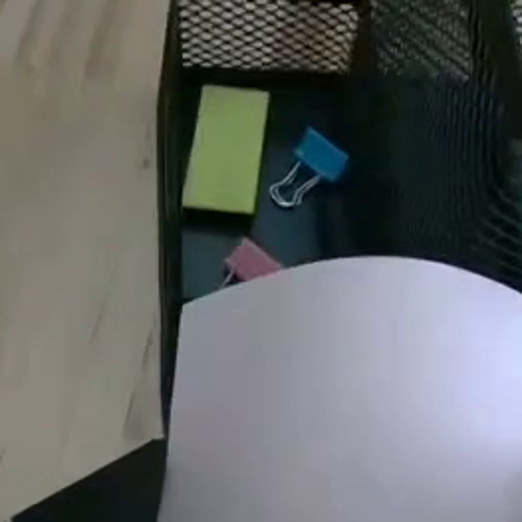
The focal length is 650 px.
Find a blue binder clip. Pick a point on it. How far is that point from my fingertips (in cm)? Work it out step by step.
Where the fingertips would meet: pixel (384, 464), depth ≈ 10.9 cm
Blue binder clip: pixel (320, 155), depth ≈ 19.4 cm
Forward = object depth − fingertip depth = 19.4 − 10.9 = 8.5 cm
Right of the fingertips ≈ -1.1 cm
Down from the fingertips ≈ -7.9 cm
Total distance = √(forward² + right² + down²) = √(8.5² + (-1.1)² + (-7.9)²) = 11.7 cm
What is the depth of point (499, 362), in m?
0.100
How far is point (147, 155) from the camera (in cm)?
19.3
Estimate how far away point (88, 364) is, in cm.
16.6
